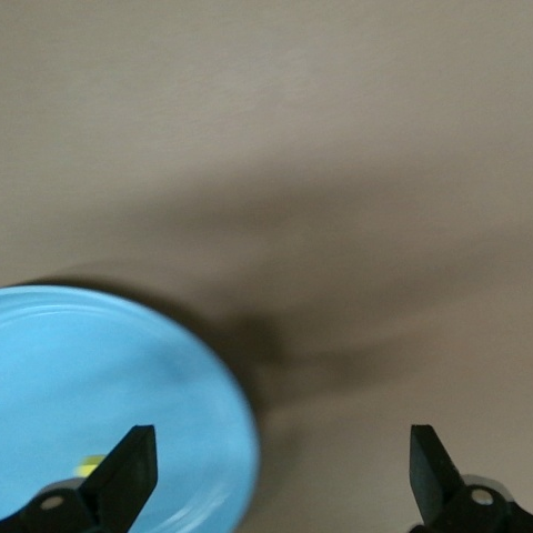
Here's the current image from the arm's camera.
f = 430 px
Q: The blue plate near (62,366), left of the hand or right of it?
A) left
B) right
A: A
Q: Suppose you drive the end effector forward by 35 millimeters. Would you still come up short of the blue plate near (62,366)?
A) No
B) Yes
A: B
